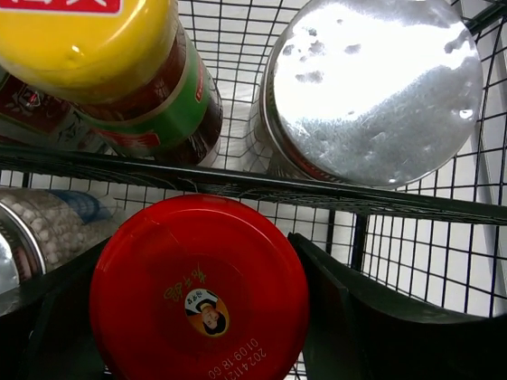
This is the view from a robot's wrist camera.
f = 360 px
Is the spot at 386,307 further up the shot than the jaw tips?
No.
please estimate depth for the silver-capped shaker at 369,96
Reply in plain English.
The image puts the silver-capped shaker at 369,96 at a depth of 3.6 inches.
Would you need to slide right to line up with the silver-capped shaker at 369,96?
Yes
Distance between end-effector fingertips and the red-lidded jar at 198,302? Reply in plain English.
The red-lidded jar at 198,302 sits 2.2 inches from the gripper's fingertips.
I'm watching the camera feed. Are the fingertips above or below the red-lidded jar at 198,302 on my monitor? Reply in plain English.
In the photo, the fingertips are above the red-lidded jar at 198,302.
